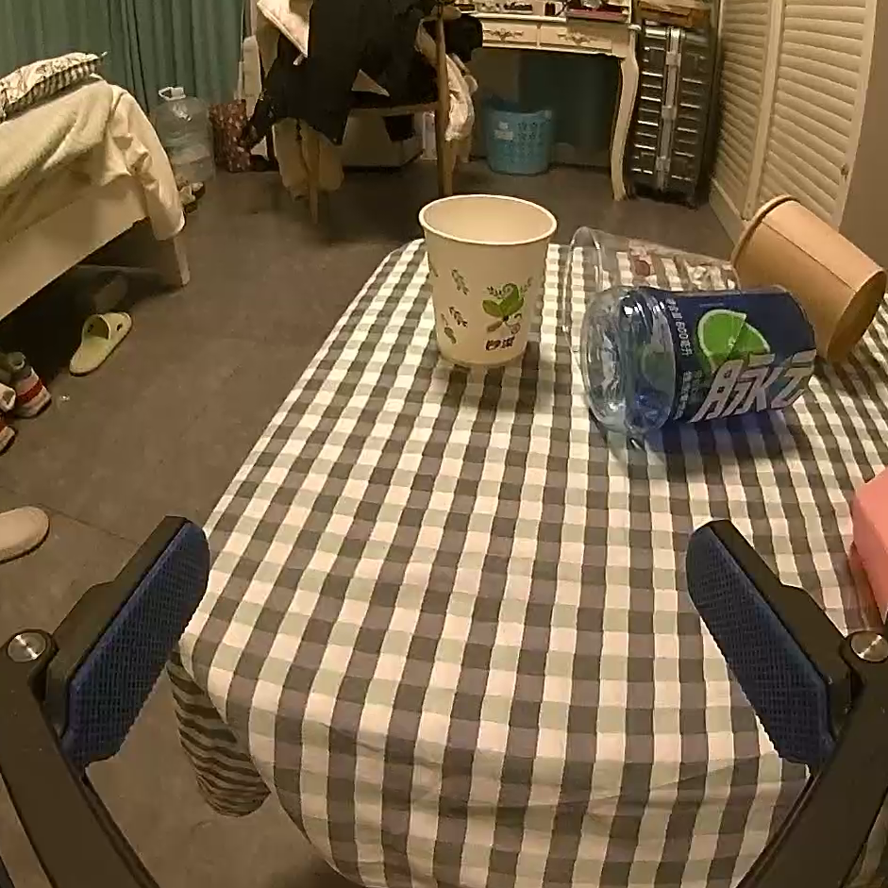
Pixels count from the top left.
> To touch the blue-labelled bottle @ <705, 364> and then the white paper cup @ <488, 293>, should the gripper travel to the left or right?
left
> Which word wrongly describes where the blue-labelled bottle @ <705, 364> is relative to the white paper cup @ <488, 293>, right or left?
left
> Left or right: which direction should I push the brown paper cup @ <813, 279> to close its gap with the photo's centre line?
left
